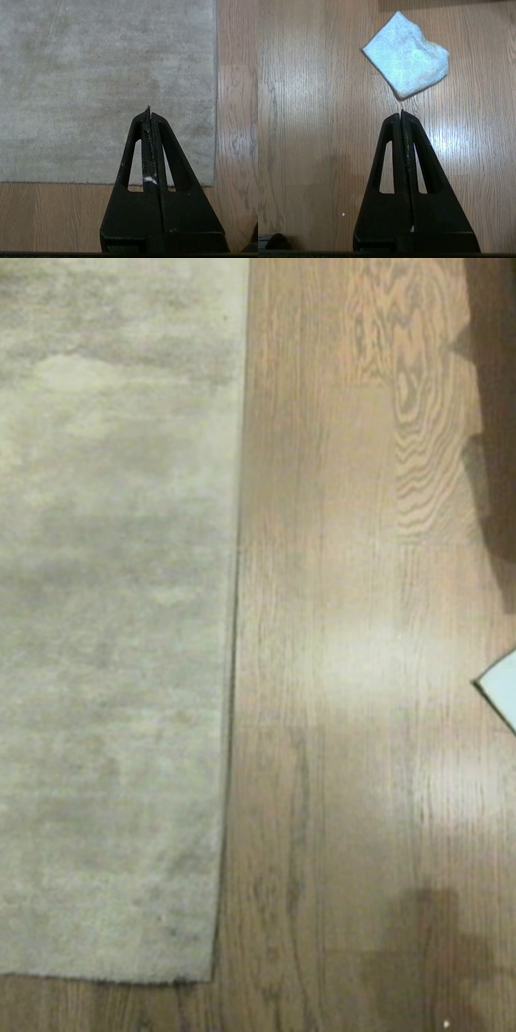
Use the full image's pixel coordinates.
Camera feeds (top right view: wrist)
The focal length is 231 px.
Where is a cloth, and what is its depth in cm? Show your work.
Location: (407, 54)
Endpoints: (377, 32), (433, 84)
Size in the image = sqrt((433 - 377)^2 + (84 - 32)^2) = 76 px
Actual size: about 21.9 cm
Distance = focal length * actual size / size in the image = 231 * 21.9 / 76 = 66.6 cm
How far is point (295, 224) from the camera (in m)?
0.625
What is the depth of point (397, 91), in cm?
63.2
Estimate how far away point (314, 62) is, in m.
0.672
